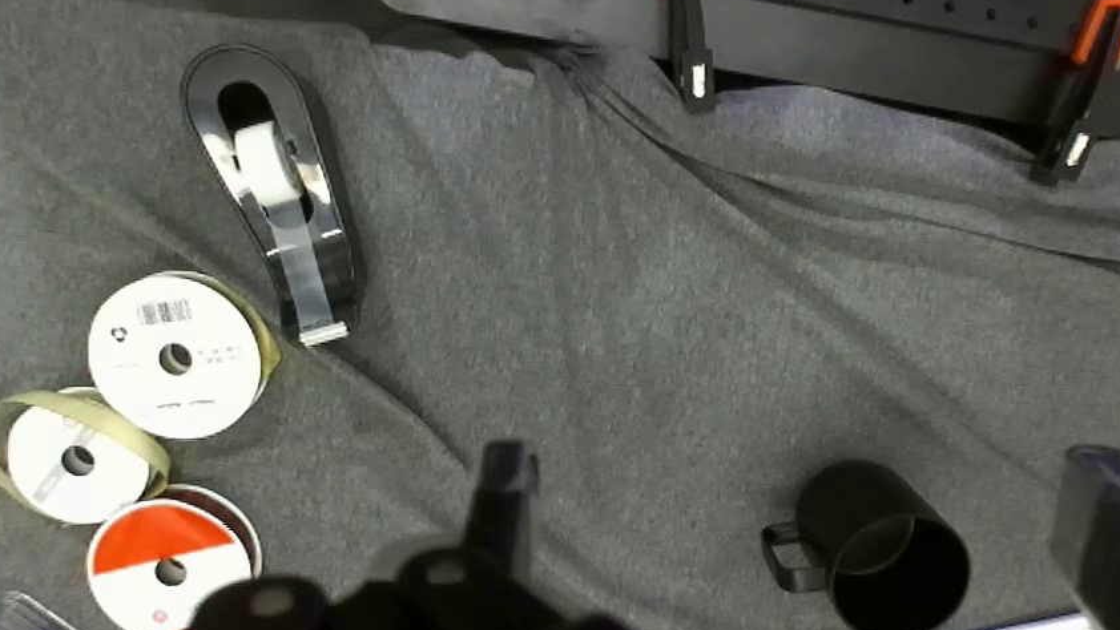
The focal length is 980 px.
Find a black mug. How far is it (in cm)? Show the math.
Position in the image: (885, 553)
Edge pixels: (800, 492), (935, 626)
Apparent span = sqrt((935 - 800)**2 + (626 - 492)**2) = 190 px
Actual span ~ 11.6 cm
Distance = focal length * actual span / apparent span = 980 * 11.6 / 190 = 59.8 cm
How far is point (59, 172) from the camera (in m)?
0.573
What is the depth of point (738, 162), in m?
0.568
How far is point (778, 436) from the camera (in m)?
0.644
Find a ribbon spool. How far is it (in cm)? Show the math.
Position in the image: (181, 343)
Edge pixels: (106, 300), (249, 407)
Apparent span = sqrt((249 - 106)**2 + (407 - 300)**2) = 179 px
Actual span ~ 10.2 cm
Distance = focal length * actual span / apparent span = 980 * 10.2 / 179 = 55.8 cm
